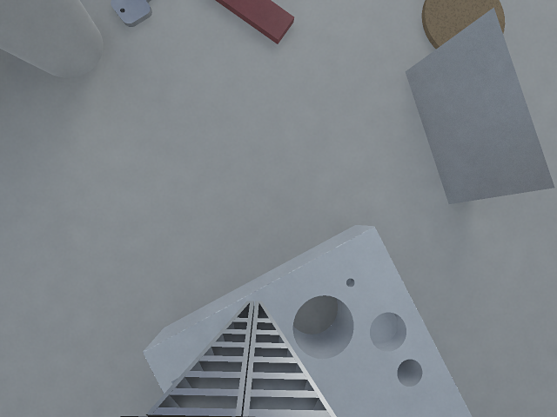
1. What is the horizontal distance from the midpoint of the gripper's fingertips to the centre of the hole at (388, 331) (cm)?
~10.5 cm
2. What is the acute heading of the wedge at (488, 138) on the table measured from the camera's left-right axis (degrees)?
~72°
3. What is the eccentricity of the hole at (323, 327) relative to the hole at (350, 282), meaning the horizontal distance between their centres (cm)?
~3.8 cm
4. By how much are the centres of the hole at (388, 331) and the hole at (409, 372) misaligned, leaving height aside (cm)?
~3.5 cm
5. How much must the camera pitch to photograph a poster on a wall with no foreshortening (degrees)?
~85°
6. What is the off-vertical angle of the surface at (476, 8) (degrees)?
~90°
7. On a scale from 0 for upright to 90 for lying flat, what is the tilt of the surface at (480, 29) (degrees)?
~24°
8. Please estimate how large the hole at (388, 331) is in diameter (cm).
~2.9 cm
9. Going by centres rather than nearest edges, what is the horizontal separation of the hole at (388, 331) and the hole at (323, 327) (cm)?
~5.0 cm
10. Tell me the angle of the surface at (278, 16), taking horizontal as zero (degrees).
~0°
